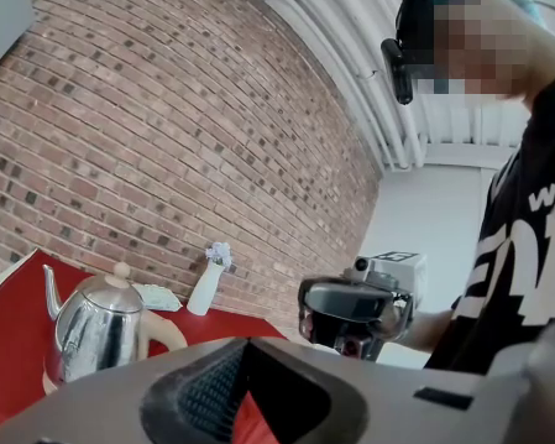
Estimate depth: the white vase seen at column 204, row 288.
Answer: 72.2 centimetres
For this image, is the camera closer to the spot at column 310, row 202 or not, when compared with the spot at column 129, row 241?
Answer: no
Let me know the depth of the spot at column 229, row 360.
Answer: 7.2 centimetres
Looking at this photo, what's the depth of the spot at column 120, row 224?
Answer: 55.4 centimetres
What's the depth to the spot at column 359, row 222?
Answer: 183.4 centimetres
